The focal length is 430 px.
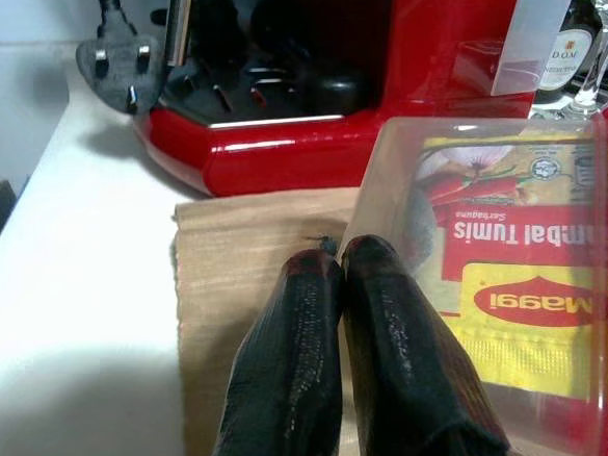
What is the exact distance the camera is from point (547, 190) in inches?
5.18

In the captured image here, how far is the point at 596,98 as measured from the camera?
0.39 meters

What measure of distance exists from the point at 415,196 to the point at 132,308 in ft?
0.42

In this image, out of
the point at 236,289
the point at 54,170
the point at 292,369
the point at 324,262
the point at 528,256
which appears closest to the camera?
the point at 292,369

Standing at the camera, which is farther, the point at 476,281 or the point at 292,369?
the point at 476,281

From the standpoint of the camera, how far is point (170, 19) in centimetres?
20.7

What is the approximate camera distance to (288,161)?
24.1cm

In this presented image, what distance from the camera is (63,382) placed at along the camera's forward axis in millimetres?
157

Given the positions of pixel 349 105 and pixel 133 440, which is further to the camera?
pixel 349 105

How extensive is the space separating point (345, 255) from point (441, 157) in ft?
0.26

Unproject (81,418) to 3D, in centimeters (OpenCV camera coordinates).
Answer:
(-7.7, 6.6, 14.7)

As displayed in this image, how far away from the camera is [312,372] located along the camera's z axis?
60 millimetres

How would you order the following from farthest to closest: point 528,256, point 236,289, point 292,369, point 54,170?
point 54,170
point 236,289
point 528,256
point 292,369

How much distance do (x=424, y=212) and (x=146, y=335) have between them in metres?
0.12

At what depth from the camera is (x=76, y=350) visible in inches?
6.61

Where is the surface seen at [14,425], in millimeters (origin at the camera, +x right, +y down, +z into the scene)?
(-100, 68, 145)

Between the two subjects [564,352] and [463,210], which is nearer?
[564,352]

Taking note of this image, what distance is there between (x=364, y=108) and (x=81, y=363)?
201 millimetres

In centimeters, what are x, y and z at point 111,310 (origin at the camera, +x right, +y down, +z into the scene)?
(-8.3, 3.6, 18.3)

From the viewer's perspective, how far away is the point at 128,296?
0.19 metres

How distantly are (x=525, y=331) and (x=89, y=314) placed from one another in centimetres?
16.6

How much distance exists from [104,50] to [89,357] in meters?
0.16

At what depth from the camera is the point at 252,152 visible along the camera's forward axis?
0.23m
